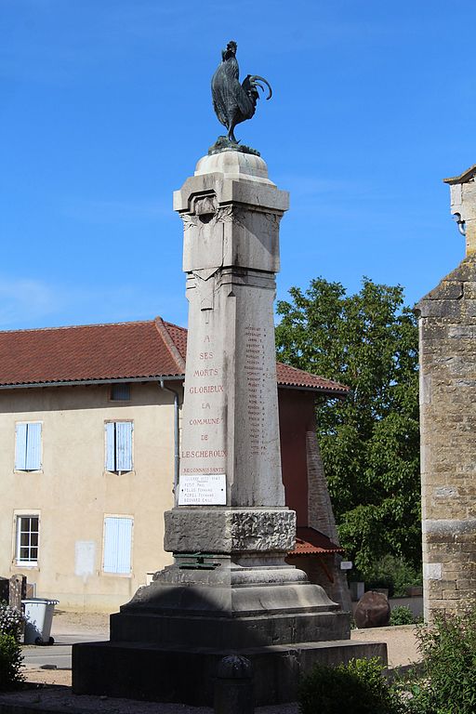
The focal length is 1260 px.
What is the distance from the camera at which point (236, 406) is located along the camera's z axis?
1064cm

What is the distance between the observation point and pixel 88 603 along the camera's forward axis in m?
27.7

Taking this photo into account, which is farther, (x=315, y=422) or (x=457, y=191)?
(x=315, y=422)

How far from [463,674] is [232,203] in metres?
4.50

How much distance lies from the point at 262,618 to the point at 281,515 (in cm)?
101

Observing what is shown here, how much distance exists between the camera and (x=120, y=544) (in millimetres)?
27625

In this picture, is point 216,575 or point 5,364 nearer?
point 216,575

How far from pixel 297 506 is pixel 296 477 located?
26.3 inches

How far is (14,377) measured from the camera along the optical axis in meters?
29.4

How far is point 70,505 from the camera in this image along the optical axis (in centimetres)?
2866

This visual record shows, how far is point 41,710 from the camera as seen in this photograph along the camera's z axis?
9336mm

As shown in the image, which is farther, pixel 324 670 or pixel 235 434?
pixel 235 434

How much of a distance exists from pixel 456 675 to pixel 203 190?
479cm

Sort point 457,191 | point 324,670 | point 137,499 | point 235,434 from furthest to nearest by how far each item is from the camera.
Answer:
1. point 137,499
2. point 457,191
3. point 235,434
4. point 324,670

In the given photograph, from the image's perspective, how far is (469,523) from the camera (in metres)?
19.1

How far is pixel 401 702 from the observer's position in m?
8.88

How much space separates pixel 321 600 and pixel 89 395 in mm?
18189

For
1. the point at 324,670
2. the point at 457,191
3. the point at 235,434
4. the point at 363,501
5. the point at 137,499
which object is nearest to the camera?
the point at 324,670

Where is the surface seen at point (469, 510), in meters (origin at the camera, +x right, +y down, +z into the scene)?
(3.50, 2.33, 19.12)

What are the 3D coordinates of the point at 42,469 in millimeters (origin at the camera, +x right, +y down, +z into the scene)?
(-4526, 2591, 29172)

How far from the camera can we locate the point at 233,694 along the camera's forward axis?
7871mm

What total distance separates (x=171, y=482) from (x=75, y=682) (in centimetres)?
1641

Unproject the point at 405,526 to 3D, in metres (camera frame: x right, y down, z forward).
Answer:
(4.54, 4.59, 34.09)
